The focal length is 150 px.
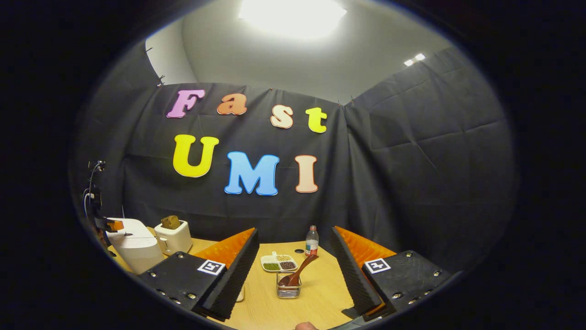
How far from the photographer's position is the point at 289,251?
0.693 meters

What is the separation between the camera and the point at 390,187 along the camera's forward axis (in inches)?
30.77

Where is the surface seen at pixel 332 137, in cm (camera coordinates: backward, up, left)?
(-122.4, 28.8, -32.5)

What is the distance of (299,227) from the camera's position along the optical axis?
0.976 meters

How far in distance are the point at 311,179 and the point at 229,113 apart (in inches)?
32.64

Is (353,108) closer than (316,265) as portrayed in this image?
No

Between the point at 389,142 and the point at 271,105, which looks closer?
the point at 389,142

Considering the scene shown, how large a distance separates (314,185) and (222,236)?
2.529 ft

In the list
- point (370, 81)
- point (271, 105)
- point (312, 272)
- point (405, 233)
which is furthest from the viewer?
point (370, 81)

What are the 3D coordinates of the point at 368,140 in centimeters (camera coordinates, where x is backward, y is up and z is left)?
(-103.9, 24.1, -57.8)

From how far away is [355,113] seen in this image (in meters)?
1.245

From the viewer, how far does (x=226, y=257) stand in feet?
0.271

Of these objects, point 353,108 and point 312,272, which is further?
point 353,108

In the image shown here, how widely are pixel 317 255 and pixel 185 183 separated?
3.015 feet

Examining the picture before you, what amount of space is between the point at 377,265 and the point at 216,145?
3.394 ft

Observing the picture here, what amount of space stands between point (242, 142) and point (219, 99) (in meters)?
0.467

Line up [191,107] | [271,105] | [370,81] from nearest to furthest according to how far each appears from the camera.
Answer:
[191,107] → [271,105] → [370,81]

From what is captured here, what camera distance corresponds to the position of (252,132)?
100.2cm

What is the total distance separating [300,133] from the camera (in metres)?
1.140

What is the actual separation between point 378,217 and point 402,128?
2.249ft

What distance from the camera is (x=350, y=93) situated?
2.154 metres

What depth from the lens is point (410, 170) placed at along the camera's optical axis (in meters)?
0.675

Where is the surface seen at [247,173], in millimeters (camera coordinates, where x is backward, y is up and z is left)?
(-939, -47, 305)
